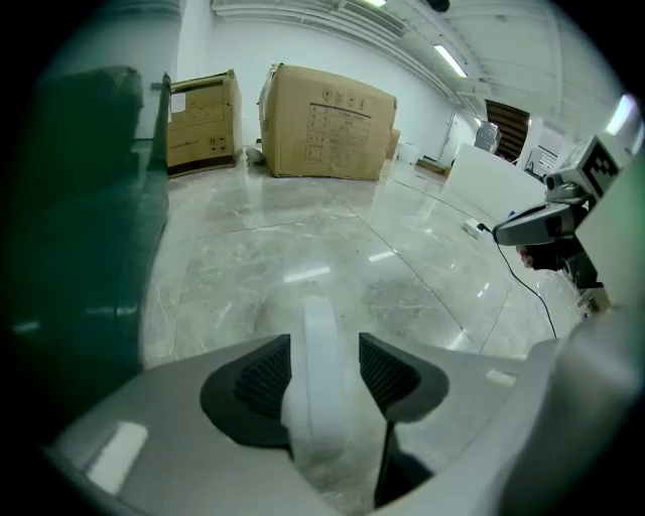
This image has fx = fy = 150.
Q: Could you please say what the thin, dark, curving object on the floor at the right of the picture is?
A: A black cable
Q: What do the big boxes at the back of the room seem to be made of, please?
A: Cardboard
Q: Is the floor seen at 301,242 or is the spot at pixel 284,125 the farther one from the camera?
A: Of the floor seen at 301,242 and the spot at pixel 284,125, the camera is farther from the spot at pixel 284,125.
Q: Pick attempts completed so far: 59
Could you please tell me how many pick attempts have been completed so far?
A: 59 pick attempts
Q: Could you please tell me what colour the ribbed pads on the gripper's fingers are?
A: The ribbed pads are black.
